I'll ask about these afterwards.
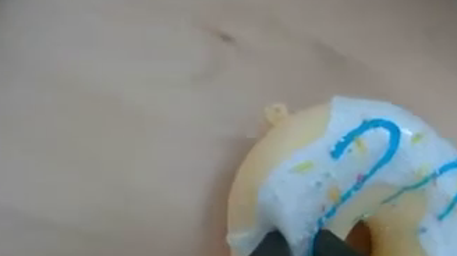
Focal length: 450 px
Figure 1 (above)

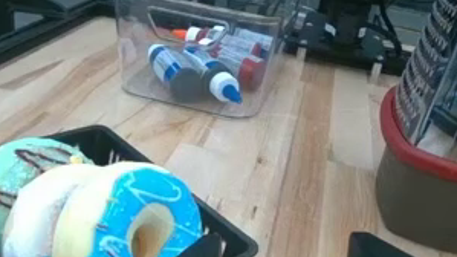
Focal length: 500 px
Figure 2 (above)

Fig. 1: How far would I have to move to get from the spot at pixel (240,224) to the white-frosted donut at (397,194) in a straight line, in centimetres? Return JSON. {"value_cm": 4.1}
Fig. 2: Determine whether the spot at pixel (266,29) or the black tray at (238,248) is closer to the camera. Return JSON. {"value": "black tray at (238,248)"}
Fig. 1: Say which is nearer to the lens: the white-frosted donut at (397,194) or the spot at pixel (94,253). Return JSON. {"value": "white-frosted donut at (397,194)"}
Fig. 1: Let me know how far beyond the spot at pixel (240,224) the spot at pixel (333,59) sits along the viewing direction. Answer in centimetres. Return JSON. {"value_cm": 4.8}
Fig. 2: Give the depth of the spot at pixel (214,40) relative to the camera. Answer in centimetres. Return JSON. {"value_cm": 48.9}
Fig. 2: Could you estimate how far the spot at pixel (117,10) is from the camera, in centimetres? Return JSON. {"value_cm": 49.2}
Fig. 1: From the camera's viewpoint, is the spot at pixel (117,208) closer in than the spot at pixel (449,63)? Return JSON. {"value": true}
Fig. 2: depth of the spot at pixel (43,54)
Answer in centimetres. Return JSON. {"value_cm": 59.3}
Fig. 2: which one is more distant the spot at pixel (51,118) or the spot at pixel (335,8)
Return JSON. {"value": "spot at pixel (335,8)"}
